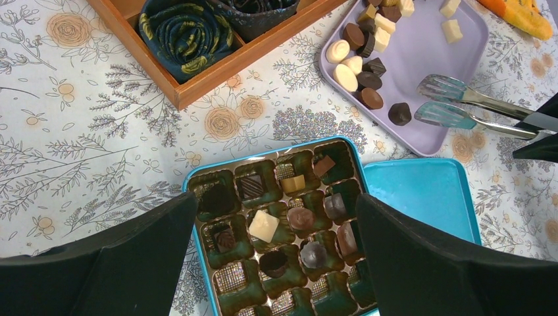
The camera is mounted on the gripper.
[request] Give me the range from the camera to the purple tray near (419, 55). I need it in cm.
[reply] 43.7 cm
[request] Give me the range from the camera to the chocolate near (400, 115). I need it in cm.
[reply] 38.5 cm
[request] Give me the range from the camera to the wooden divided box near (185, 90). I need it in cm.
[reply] 26.8 cm
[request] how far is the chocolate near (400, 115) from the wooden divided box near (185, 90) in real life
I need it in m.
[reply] 0.280 m
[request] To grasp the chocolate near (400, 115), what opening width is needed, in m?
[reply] 0.029 m
